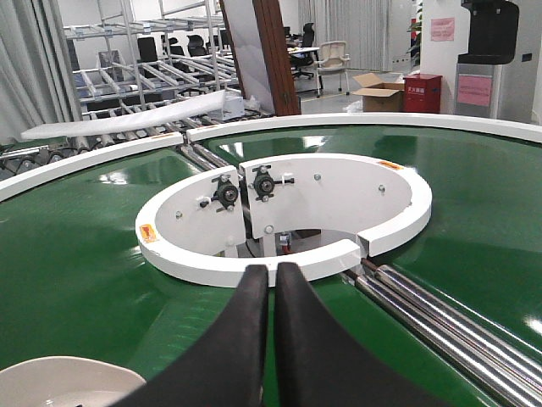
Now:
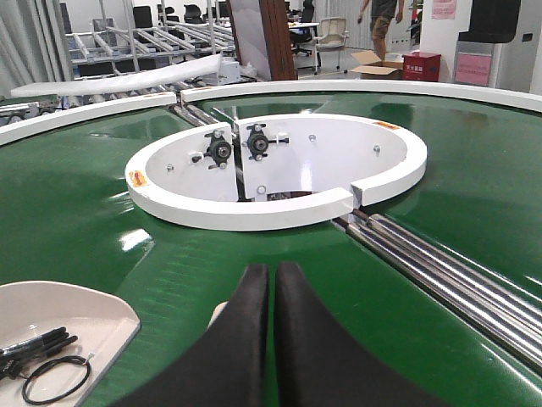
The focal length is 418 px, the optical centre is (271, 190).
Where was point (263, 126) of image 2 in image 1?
[269, 168]
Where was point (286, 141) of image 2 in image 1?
[292, 181]
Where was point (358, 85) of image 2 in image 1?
[360, 118]
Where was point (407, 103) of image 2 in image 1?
[410, 135]
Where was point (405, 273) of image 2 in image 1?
[415, 332]
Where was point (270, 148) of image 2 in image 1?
[276, 189]
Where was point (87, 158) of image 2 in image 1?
[98, 207]
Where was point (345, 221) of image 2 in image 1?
[354, 273]
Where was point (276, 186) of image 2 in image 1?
[283, 225]
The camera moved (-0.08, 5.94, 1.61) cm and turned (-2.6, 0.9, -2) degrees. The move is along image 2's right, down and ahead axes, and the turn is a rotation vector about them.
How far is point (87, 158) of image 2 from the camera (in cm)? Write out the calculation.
Match in image 1: (98, 207)
Lens distortion: small
With the camera's turn undone = (98, 207) rotated by (2.6, -0.9, 2) degrees = (90, 182)
Shift in y = 182 - 158 = 24 px
Pixels from centre = 182 - 190 = -8 px
Depth = (focal length × move down - pixels from centre × move ahead) / shift = (418 × 5.94 - (-8) × 1.61) / 24 = (2482.92 - (-12.88)) / 24 = 2495.8 / 24 = 104.0 cm
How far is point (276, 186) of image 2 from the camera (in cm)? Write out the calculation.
Match in image 1: (283, 225)
Lens distortion: small
With the camera's turn undone = (283, 225) rotated by (2.6, -0.9, 2) degrees = (276, 206)
Shift in y = 206 - 186 = 20 px
Pixels from centre = 206 - 190 = 16 px
Depth = (focal length × move down - pixels from centre × move ahead) / shift = (418 × 5.94 - 16 × 1.61) / 20 = (2482.92 - 25.76) / 20 = 2457.16 / 20 = 122.9 cm
